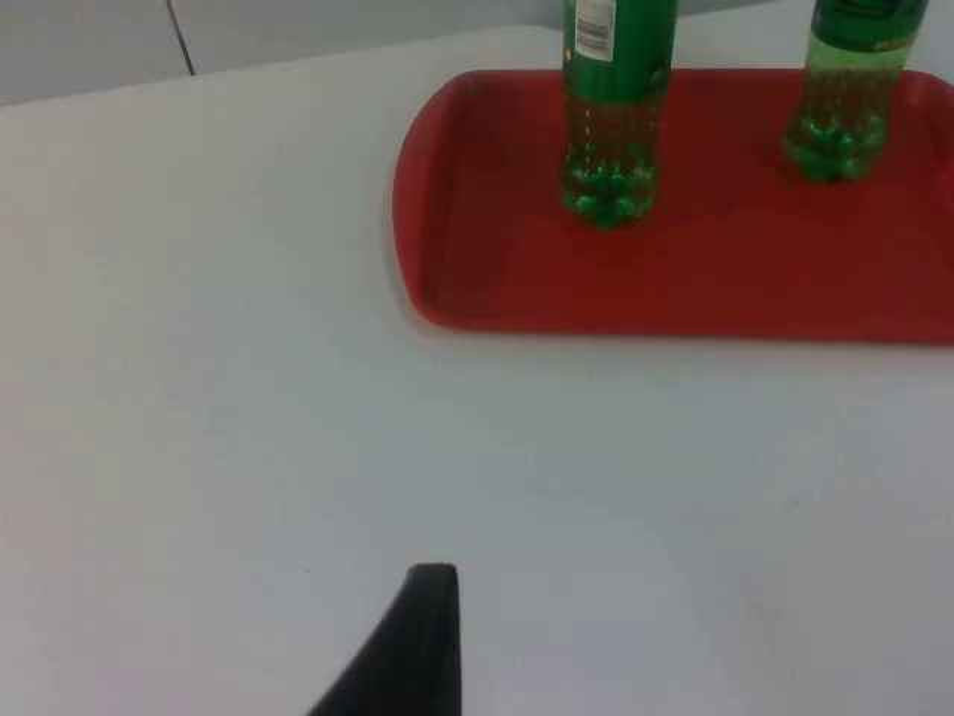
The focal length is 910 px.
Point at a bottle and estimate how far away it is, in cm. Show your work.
Position in the image: (617, 41)
Edges: (567, 112), (661, 114)
Size in the image = √((661 − 567)² + (114 − 112)²) = 94 px
Physical size ≈ 5.4 cm
Depth = focal length × physical size ÷ size in the image = 910 × 5.4 ÷ 94 = 52.3 cm
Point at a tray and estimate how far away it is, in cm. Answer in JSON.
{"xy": [747, 252], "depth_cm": 55.8}
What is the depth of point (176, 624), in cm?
42.3
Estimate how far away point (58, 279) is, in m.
0.574
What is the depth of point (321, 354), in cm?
52.5
